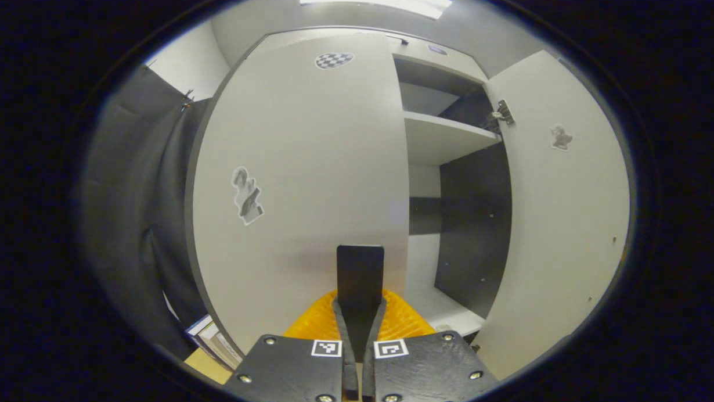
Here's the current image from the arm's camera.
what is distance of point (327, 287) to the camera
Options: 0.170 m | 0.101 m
0.170 m
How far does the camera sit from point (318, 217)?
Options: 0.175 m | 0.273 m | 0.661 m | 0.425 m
0.175 m
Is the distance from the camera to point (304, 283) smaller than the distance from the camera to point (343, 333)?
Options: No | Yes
No
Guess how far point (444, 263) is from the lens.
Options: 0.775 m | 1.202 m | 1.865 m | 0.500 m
0.500 m
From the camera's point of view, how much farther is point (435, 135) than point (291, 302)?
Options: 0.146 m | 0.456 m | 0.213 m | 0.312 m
0.146 m
